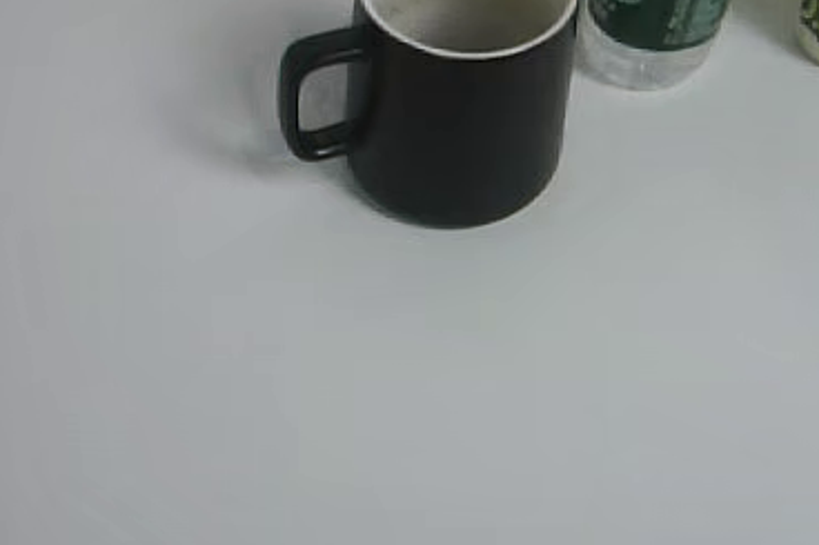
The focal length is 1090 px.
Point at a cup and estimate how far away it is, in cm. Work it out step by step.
Position in the image: (415, 110)
Endpoints: (293, 45), (568, 85)
Size in pixels = sqrt((568 - 293)^2 + (85 - 45)^2) = 278 px
Real size: about 10.4 cm
Depth = focal length * real size / size in pixels = 1090 * 10.4 / 278 = 40.8 cm
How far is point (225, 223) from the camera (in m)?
0.448
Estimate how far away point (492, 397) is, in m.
0.403
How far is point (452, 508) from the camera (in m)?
0.379
